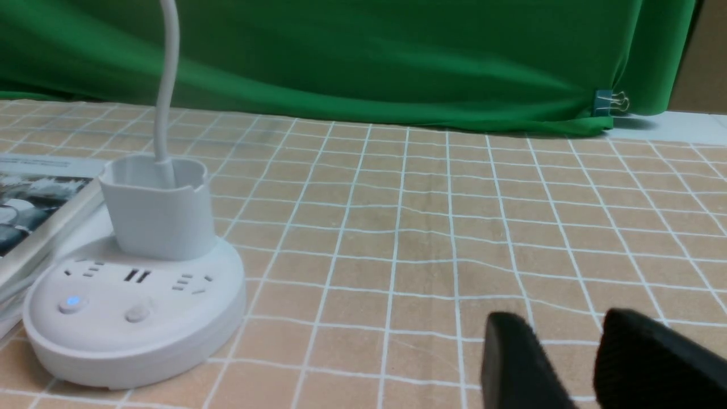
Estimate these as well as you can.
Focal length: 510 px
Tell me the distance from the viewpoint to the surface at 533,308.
14.3in.
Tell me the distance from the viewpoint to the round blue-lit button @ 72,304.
12.4in.
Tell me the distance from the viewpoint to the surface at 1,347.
12.7in.
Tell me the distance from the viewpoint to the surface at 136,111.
25.1in.
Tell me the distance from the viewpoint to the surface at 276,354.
12.7in.
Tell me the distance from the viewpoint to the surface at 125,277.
13.4in.
